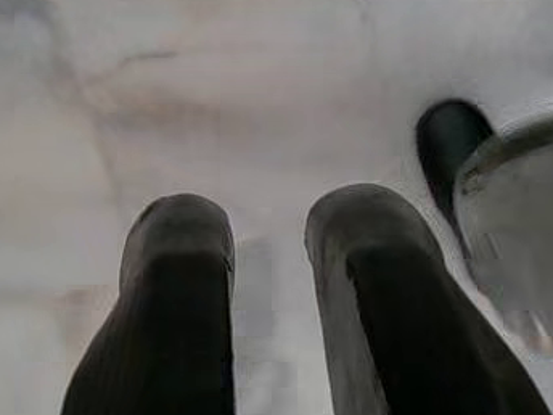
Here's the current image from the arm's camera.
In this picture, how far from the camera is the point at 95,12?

Approximately 59.1 cm.

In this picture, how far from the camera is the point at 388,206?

Approximately 8.7 cm.

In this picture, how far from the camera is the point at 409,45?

Approximately 57.9 cm.

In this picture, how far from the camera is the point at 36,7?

Approximately 59.4 cm.

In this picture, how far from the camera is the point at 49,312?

Approximately 68.5 cm.

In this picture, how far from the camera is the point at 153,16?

Approximately 58.8 cm.

